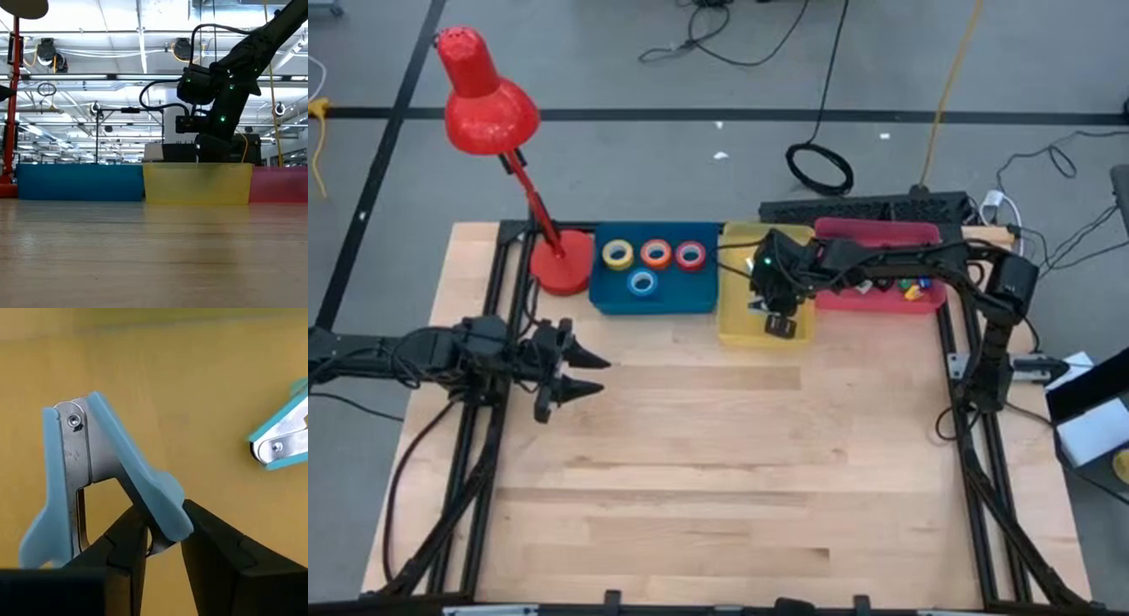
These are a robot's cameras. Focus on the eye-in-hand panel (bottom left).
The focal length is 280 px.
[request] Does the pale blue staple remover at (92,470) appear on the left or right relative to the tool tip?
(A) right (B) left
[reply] B
